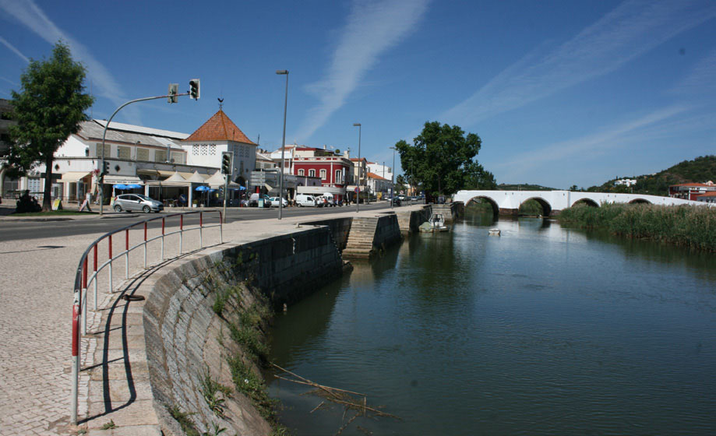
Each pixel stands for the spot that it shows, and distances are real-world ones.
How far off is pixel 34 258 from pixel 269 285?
216 inches

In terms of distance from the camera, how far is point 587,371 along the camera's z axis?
1063cm

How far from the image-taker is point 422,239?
40.5m

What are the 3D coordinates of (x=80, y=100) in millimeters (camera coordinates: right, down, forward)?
(-15361, -6537, 28234)

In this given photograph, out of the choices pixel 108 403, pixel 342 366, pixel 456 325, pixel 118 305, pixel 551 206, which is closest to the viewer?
pixel 108 403

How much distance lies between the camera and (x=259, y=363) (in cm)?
966

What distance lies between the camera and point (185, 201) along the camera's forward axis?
45.6 metres

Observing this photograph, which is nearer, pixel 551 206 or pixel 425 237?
pixel 425 237

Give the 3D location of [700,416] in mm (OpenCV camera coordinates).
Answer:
(5970, 3461, 8898)

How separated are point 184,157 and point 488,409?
5465cm

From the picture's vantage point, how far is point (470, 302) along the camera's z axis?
55.4ft

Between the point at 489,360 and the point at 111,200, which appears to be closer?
the point at 489,360

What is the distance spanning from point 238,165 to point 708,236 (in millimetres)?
43948

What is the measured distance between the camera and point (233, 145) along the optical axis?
56.8 metres

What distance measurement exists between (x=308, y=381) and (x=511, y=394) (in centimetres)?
374

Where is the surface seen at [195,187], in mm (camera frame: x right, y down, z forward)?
(-14999, -2848, 47188)

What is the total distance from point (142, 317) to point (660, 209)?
148ft

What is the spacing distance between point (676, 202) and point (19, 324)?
7308 centimetres

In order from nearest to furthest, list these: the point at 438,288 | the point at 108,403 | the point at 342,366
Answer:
the point at 108,403
the point at 342,366
the point at 438,288

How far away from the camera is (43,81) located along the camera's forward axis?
90.4ft

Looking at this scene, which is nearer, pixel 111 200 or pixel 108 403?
pixel 108 403

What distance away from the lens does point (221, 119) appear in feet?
193

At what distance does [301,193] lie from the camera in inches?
2771
